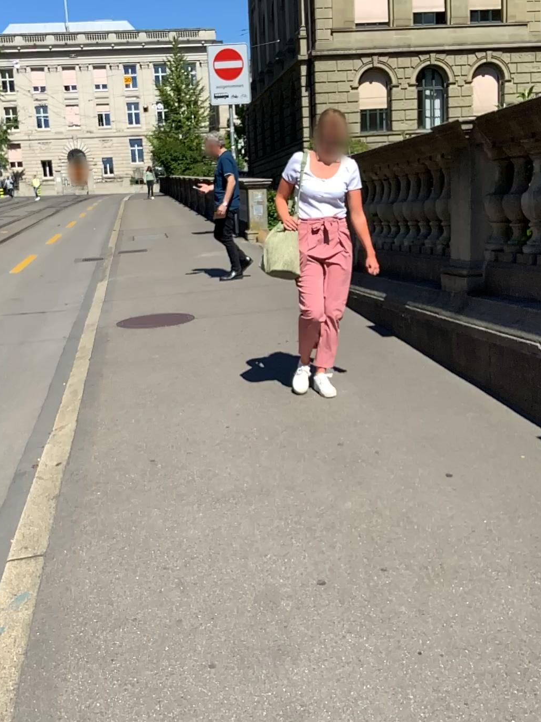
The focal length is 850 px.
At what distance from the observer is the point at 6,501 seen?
365cm

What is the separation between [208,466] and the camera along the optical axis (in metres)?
3.98

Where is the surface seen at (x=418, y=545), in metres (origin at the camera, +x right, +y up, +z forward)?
(0.53, -0.66, 3.04)

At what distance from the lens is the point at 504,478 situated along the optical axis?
3.59m

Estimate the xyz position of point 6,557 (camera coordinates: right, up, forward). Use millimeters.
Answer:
(-1005, -747, 3185)

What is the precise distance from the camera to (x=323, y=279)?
4884 millimetres

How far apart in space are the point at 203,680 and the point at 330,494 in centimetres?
135

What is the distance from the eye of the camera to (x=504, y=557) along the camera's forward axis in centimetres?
291

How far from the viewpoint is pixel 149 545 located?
10.4 ft

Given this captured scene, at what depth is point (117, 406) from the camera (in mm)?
4956

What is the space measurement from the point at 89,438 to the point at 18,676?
6.93 feet

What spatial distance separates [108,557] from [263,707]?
3.60 ft

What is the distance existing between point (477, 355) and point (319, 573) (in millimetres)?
2392

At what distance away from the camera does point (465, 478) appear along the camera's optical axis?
3619 mm

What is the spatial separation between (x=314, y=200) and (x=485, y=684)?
3.18m

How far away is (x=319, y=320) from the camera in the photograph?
16.3 feet

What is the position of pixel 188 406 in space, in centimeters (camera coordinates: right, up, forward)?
(-48, -27, 491)
